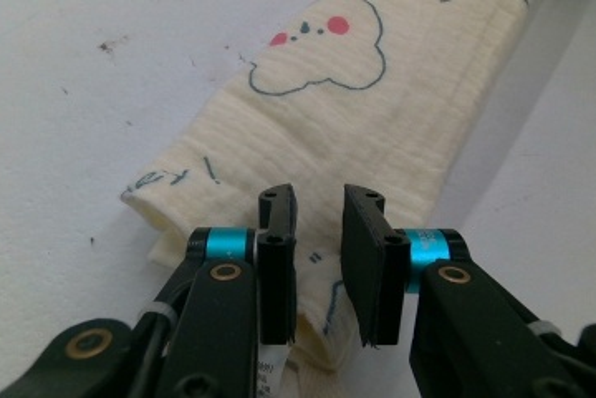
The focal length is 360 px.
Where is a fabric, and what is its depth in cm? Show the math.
Location: (350, 108)
Edge pixels: (208, 101), (430, 211)
Apparent size = √((430 - 208)² + (211 - 101)²) = 248 px
Actual size ≈ 7.8 cm
Distance = focal length × actual size / apparent size = 360 × 7.8 / 248 = 11.3 cm
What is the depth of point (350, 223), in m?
0.090
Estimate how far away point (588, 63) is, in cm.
17.0
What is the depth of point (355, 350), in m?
0.100
